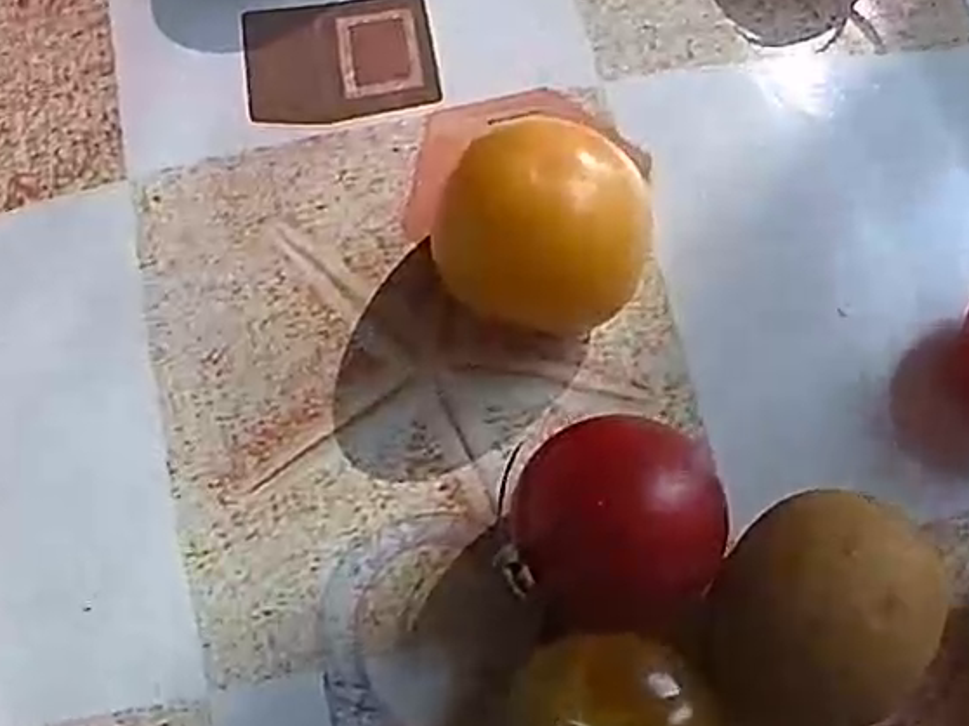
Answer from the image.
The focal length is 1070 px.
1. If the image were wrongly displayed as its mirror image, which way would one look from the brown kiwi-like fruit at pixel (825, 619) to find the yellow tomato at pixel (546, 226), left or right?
Right
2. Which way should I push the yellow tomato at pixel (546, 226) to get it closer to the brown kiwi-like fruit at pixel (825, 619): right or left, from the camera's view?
Right
